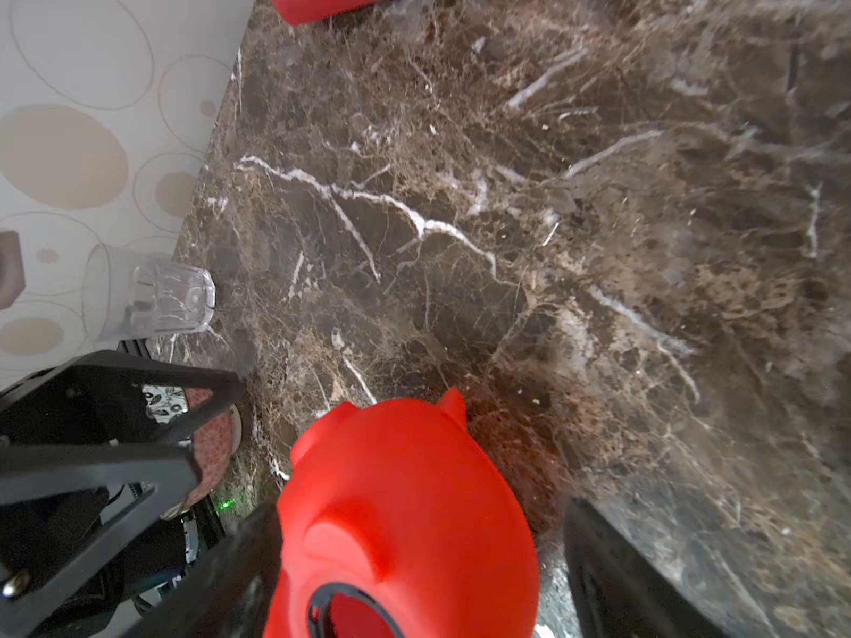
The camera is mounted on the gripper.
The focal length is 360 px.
the red piggy bank at [410, 552] less than 6 centimetres from the end effector fingertips
(Y/N) Y
